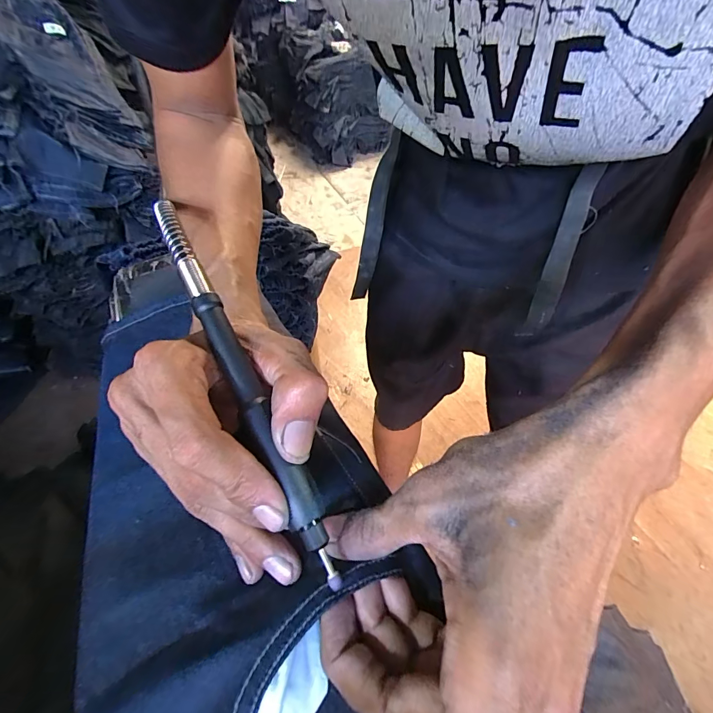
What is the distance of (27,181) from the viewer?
1.065 metres

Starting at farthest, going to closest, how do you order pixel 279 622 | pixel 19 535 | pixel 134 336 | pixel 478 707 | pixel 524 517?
pixel 19 535 > pixel 134 336 > pixel 279 622 > pixel 524 517 > pixel 478 707

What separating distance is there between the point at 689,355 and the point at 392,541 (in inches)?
5.40

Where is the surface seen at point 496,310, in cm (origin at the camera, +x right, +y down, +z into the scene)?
(17.6, -5.7, 49.0)

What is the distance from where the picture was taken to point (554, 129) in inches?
9.42

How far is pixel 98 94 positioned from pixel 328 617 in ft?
5.163

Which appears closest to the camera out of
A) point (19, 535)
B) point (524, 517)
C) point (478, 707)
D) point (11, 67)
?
point (478, 707)

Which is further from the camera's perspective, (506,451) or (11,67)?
(11,67)

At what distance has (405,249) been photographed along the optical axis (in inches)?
19.88

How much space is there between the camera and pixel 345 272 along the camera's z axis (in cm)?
199.7

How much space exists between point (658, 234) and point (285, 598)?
17.67 inches

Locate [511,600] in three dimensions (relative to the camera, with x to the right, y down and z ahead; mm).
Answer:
(46, 72, 115)

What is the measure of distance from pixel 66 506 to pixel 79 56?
4.477 feet

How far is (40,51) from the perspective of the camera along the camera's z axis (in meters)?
1.136

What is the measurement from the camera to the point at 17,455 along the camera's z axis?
4.405 ft

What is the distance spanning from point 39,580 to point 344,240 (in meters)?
1.976

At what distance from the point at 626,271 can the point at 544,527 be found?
392 millimetres

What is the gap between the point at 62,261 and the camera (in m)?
1.283

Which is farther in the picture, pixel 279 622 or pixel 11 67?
pixel 11 67

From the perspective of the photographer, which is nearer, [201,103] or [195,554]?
[195,554]

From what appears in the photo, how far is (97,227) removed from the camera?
1.204 m

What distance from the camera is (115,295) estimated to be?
14.43 inches

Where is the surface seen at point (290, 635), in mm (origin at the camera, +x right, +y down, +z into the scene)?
(-26, 112, 155)
